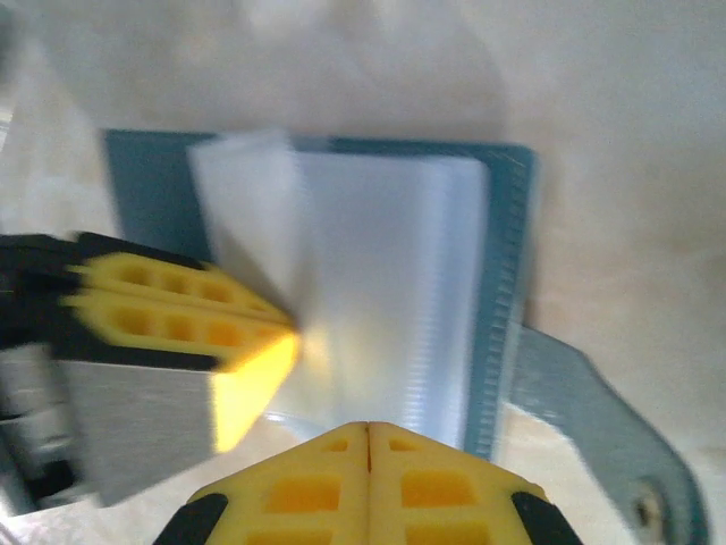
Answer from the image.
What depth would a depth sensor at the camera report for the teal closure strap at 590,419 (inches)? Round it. 4
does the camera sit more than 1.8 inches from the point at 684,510 Yep.
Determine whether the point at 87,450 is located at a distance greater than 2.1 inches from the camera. Yep.
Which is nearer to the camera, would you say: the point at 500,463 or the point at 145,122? point at 500,463
